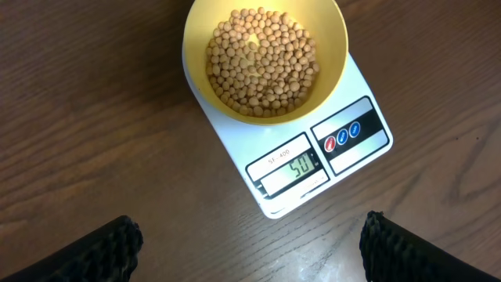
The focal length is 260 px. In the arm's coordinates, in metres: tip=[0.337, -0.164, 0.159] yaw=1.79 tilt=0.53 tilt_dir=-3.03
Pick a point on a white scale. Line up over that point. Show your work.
White scale: at (294, 157)
Spot straight below the gripper: (240, 186)
Error right in the picture ≈ 0.051 m
Error up in the picture ≈ 0.031 m
Picture right, in the arm's axes = (cos(yaw), sin(yaw)) = (cos(1.79), sin(1.79)) = (-0.217, 0.976)
Picture up, in the arm's axes = (-sin(yaw), cos(yaw)) = (-0.976, -0.217)
Move = error right × picture right + error up × picture up = 0.051 × (-0.217, 0.976) + 0.031 × (-0.976, -0.217) = (-0.041, 0.043) m
New position = tip + move = (0.337, -0.164) + (-0.041, 0.043) = (0.296, -0.121) m
Distance to move = √((-0.041)² + 0.043²) = 0.059 m
Lined up already (within 0.02 m)? 0.059 ≥ 0.02, so no
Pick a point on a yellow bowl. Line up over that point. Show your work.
Yellow bowl: at (315, 12)
Spot straight below the gripper: (240, 186)
Error right in the picture ≈ 0.059 m
Error up in the picture ≈ 0.151 m
Picture right, in the arm's axes = (cos(yaw), sin(yaw)) = (cos(1.79), sin(1.79)) = (-0.217, 0.976)
Picture up, in the arm's axes = (-sin(yaw), cos(yaw)) = (-0.976, -0.217)
Move = error right × picture right + error up × picture up = 0.059 × (-0.217, 0.976) + 0.151 × (-0.976, -0.217) = (-0.160, 0.025) m
New position = tip + move = (0.337, -0.164) + (-0.160, 0.025) = (0.177, -0.139) m
Distance to move = √((-0.160)² + 0.025²) = 0.162 m
Lined up already (within 0.02 m)? 0.162 ≥ 0.02, so no
